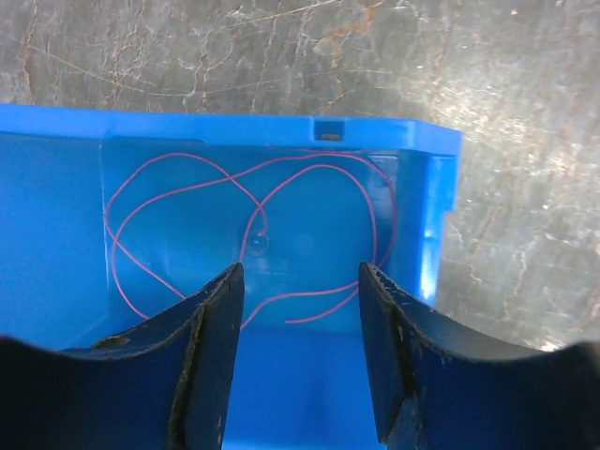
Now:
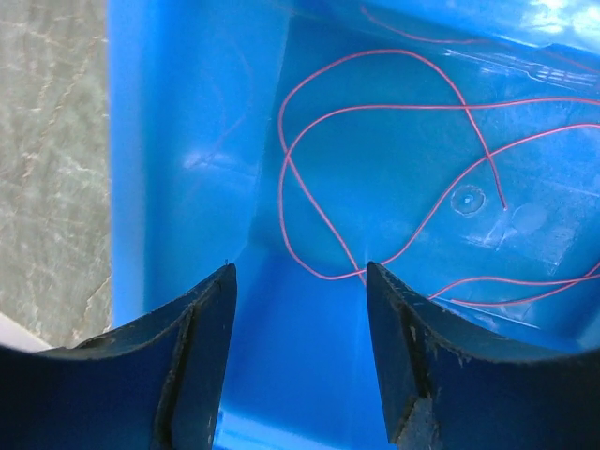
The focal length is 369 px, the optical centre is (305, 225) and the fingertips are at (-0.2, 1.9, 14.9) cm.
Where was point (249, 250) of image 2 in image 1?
[110, 317]
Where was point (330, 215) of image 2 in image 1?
[161, 276]
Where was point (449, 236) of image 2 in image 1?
[254, 271]
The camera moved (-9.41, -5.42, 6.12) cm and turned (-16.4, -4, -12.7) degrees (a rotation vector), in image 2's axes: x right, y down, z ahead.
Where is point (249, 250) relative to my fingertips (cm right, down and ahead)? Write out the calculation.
In image 1: (110, 317)
Lens distortion: small
Corrected for the turn = (110, 317) rotated by (16.4, 4, 12.7) degrees = (141, 169)
Shift in x = 141 − 249 = -108 px
Pixels from centre = 141 − 305 = -164 px
Depth = (focal length × move right − pixels from centre × move ahead) ÷ shift = (369 × (-9.41) − (-164) × 6.12) ÷ (-108) = (-3472.29 − (-1003.68)) ÷ (-108) = -2468.61 ÷ (-108) = 22.9 cm
Right of the camera = (x − centre x) × depth ÷ focal length = (249 − 305) × 22.9 ÷ 369 = -3.5 cm
Down from the camera = (y − centre y) × depth ÷ focal length = (250 − 225) × 22.9 ÷ 369 = 1.6 cm
From the fingertips = (right, down, depth) − fingertips = (-3.5, 1.6, 22.9) − (-0.2, 1.9, 14.9) = (-3.3, -0.3, 8.0) cm
Between the fingers? no
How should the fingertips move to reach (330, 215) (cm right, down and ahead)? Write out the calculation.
In image 1: (161, 276)
Lens distortion: small
Corrected for the turn = (161, 276) rotated by (16.4, 4, 12.7) degrees = (192, 141)
Shift in x = 192 − 330 = -138 px
Pixels from centre = 192 − 305 = -113 px
Depth = (focal length × move right − pixels from centre × move ahead) ÷ shift = (369 × (-9.41) − (-113) × 6.12) ÷ (-138) = (-3472.29 − (-691.56)) ÷ (-138) = -2780.73 ÷ (-138) = 20.2 cm
Right of the camera = (x − centre x) × depth ÷ focal length = (330 − 305) × 20.2 ÷ 369 = 1.4 cm
Down from the camera = (y − centre y) × depth ÷ focal length = (215 − 225) × 20.2 ÷ 369 = -0.5 cm
From the fingertips = (right, down, depth) − fingertips = (1.4, -0.5, 20.2) − (-0.2, 1.9, 14.9) = (1.6, -2.4, 5.3) cm
Between the fingers? no
